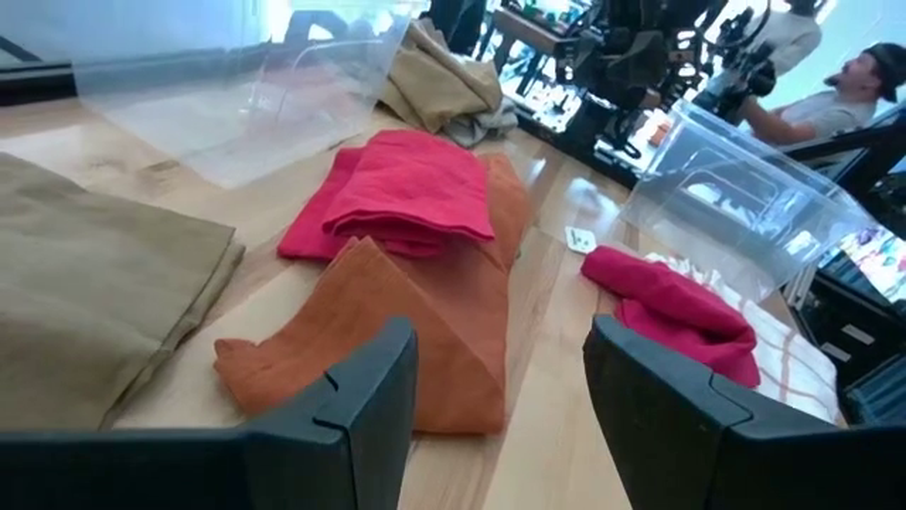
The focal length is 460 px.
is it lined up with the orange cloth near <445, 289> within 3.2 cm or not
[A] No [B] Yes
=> [A] No
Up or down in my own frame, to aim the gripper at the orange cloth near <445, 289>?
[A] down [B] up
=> [A] down
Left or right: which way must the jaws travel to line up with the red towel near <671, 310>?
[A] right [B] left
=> [A] right
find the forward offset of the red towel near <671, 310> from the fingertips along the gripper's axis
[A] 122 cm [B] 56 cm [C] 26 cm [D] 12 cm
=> [C] 26 cm
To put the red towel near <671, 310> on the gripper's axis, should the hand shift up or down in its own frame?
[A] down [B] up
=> [A] down
